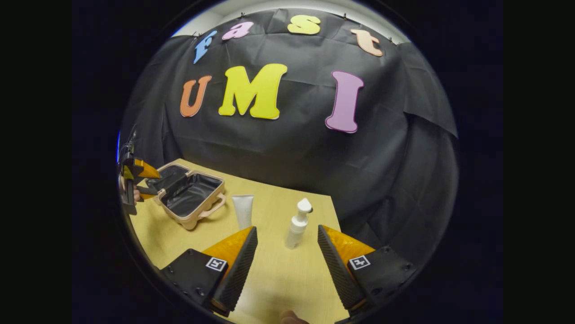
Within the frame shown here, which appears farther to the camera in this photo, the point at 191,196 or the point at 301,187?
the point at 301,187

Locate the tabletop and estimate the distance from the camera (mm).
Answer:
(274,279), 314 mm

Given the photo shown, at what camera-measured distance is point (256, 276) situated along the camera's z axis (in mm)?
312

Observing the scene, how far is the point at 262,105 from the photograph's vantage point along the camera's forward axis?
2.128 ft

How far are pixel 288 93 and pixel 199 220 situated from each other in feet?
2.414

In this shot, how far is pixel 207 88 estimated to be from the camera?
639mm

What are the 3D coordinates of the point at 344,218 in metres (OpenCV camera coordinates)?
(0.392, 0.316, 0.884)

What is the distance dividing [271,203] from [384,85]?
0.925 metres

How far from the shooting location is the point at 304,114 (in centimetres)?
63.5

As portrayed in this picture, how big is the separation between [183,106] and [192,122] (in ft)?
0.573

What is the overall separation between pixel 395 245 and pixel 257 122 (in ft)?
3.792

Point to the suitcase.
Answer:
[188, 195]

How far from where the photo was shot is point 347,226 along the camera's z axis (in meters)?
0.924

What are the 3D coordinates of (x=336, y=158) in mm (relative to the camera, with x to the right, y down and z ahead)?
(261, -99, 716)

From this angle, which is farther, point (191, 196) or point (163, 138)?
point (163, 138)

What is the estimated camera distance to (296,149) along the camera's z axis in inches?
28.27

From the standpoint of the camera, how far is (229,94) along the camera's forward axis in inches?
25.11

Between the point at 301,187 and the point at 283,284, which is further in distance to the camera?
the point at 301,187

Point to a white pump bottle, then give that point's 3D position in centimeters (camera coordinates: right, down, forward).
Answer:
(298, 225), at (3.7, 15.1, 37.8)

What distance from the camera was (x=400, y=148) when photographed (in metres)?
0.659

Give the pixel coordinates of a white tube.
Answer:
(243, 210)
